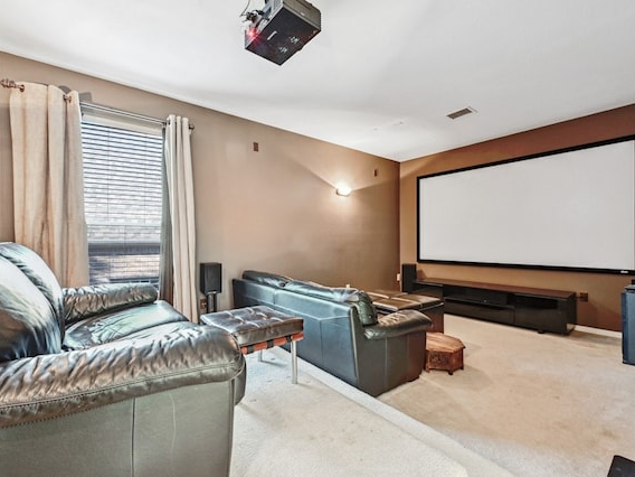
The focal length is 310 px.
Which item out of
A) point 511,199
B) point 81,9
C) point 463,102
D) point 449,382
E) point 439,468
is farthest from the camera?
point 511,199

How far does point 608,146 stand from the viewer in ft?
12.2

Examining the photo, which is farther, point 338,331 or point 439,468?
point 338,331

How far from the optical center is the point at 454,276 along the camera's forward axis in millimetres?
5110

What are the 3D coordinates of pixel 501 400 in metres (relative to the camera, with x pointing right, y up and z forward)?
(1.29, -1.14, 2.24)

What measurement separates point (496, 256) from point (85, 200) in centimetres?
508

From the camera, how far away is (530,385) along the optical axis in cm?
247

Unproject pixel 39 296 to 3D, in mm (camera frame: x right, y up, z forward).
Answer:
(-1225, -253, 1287)

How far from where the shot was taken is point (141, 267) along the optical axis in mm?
2963

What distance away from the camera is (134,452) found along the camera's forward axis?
907 millimetres

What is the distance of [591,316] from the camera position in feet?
12.7

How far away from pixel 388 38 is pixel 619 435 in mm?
2910

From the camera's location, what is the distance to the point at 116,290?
2265 millimetres

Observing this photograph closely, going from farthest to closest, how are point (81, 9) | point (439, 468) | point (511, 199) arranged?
point (511, 199) > point (81, 9) > point (439, 468)

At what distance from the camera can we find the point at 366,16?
6.73ft

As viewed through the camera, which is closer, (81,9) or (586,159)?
(81,9)

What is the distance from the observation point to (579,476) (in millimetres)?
1547

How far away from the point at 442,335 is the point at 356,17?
269 cm

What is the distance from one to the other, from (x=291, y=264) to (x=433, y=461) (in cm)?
295

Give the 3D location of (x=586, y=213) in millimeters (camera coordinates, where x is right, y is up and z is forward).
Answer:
(3193, 300, 3837)

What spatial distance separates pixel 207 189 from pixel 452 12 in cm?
264

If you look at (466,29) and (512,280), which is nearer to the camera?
(466,29)

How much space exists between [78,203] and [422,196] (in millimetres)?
4890
